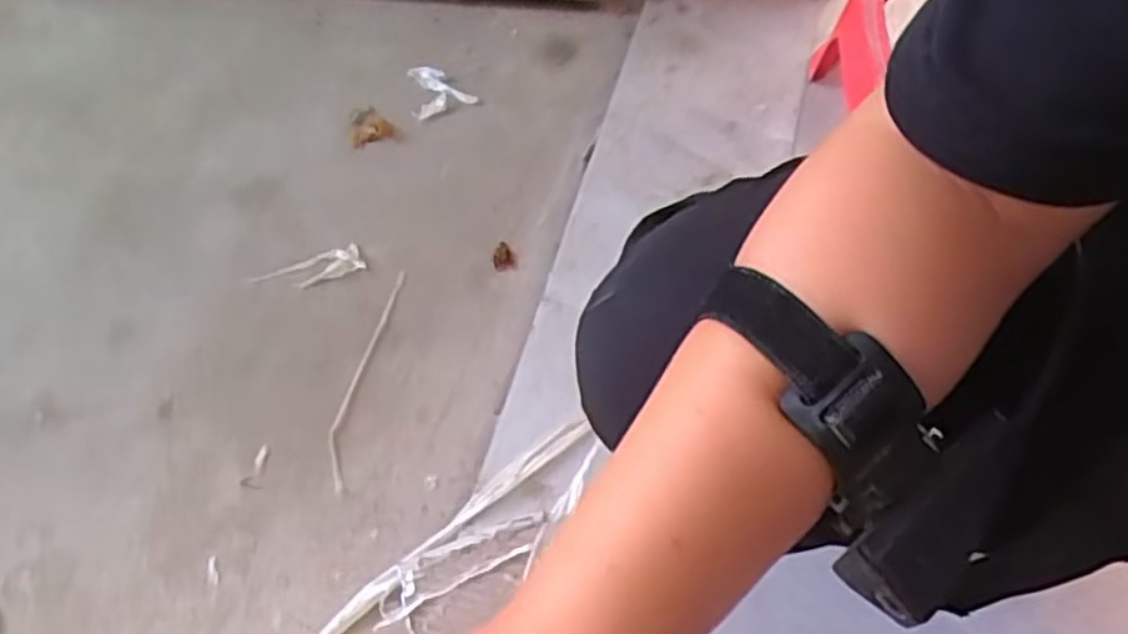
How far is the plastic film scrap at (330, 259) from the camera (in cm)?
83.1
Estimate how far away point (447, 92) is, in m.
0.965
